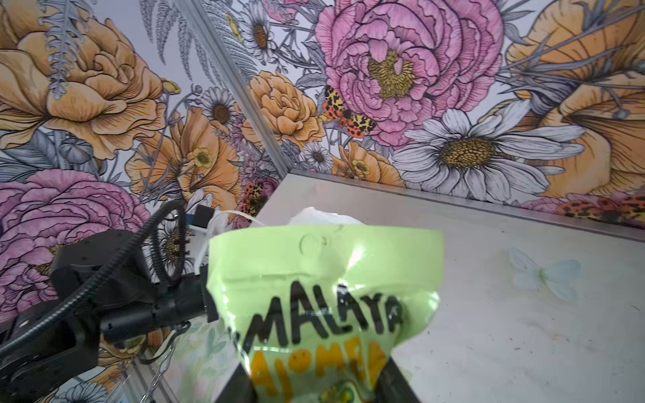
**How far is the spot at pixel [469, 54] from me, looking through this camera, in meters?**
Its depth is about 0.369 m.

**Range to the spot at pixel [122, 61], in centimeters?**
Estimated at 51.0 cm.

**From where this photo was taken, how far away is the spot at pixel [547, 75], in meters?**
0.339 m.

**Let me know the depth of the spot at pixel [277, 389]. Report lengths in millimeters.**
Close to 63 mm.

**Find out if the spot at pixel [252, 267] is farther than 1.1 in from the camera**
Yes

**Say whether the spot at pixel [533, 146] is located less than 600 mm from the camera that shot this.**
Yes

